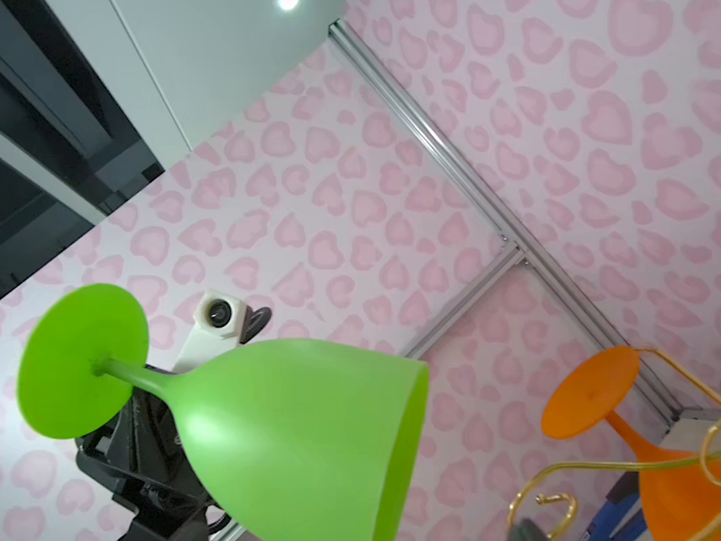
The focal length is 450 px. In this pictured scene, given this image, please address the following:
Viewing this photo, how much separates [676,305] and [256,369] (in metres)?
0.730

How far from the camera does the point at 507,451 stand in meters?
0.816

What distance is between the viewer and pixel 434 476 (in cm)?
79.4

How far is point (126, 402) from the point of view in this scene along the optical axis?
0.262 meters

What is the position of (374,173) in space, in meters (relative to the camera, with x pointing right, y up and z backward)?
(0.028, 0.176, -0.901)

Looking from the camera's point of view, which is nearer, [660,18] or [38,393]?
[38,393]

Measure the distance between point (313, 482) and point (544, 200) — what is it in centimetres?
73.7

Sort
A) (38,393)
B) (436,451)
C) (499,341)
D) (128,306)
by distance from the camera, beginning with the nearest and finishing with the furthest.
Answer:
(38,393) < (128,306) < (436,451) < (499,341)

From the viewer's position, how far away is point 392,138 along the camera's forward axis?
0.918 metres

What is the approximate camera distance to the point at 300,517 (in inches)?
6.29

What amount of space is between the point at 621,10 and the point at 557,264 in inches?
17.44

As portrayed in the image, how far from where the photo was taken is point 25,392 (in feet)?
0.650

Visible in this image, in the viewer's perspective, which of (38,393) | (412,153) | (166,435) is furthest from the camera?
(412,153)

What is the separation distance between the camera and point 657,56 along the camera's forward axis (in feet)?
1.674

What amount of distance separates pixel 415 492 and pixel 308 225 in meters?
0.495

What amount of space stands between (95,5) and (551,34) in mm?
1861

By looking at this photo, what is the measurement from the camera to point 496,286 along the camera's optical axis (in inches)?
34.45

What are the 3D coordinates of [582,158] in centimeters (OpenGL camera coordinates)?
(32.4, 15.2, -67.2)

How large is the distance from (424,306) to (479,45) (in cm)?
41.7

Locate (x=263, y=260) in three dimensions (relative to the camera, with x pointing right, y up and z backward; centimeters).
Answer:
(-18.2, 1.6, -84.7)

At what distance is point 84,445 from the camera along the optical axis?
316 mm

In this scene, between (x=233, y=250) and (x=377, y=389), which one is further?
(x=233, y=250)

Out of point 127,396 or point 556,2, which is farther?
point 556,2
